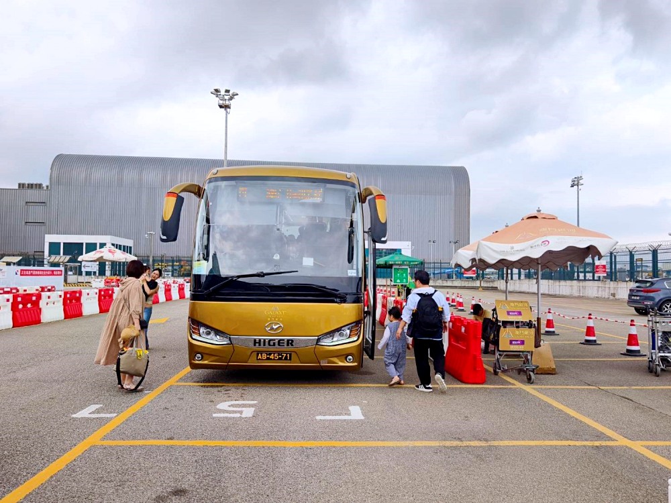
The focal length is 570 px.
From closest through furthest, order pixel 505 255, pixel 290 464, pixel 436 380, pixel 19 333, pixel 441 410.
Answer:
pixel 290 464, pixel 441 410, pixel 436 380, pixel 505 255, pixel 19 333

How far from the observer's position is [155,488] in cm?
397

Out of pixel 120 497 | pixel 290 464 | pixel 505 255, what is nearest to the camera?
pixel 120 497

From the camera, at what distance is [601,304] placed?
31.1 metres

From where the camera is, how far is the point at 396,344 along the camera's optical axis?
7902 millimetres

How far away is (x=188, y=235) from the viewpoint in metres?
74.2

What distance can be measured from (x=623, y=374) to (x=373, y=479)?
21.9ft

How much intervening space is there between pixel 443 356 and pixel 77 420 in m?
4.56

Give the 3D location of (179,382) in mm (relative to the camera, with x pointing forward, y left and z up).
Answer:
(8062, 2225, -1871)

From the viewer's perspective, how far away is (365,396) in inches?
287

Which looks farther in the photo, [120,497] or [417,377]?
[417,377]

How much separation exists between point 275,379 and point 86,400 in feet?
8.42

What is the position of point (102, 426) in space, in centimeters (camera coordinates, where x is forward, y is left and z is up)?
(560, 230, -174)

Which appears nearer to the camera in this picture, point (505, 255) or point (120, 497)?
point (120, 497)

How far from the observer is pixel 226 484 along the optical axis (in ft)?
13.4

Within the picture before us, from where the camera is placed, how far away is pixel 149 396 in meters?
7.13

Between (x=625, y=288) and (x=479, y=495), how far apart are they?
115 ft

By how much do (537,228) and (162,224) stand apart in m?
6.45

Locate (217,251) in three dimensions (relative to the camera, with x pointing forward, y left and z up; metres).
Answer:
(7.64, 1.60, 0.00)

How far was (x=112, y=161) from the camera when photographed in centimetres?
7156

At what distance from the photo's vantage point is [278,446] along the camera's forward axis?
5.03 m

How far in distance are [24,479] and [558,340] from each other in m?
12.4

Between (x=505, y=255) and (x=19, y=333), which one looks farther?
(x=19, y=333)
